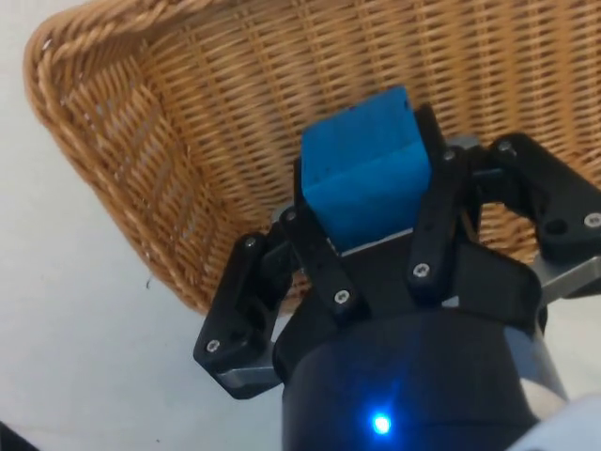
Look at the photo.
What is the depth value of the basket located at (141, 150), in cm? About 29.0cm
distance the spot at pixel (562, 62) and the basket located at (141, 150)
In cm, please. About 21.3cm
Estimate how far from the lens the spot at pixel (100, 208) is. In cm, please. About 36.5cm
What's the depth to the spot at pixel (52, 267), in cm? About 40.1cm
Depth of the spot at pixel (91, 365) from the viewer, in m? About 0.472m
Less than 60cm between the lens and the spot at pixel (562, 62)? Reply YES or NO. YES
